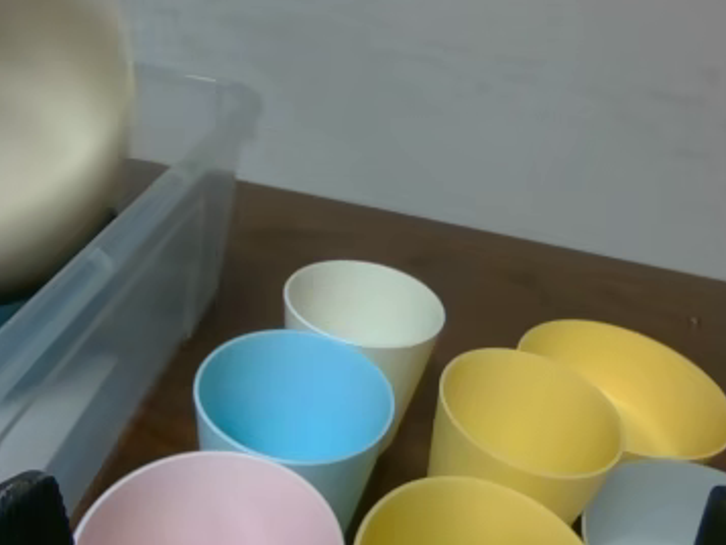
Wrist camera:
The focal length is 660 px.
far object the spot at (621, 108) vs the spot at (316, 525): The spot at (621, 108)
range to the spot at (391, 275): 34.2 cm
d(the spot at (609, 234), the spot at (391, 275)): 33.4 cm
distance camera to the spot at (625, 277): 58.0 cm
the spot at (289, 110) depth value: 58.9 cm
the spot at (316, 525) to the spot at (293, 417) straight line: 9.3 cm
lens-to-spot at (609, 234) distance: 60.0 cm
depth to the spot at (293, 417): 29.4 cm
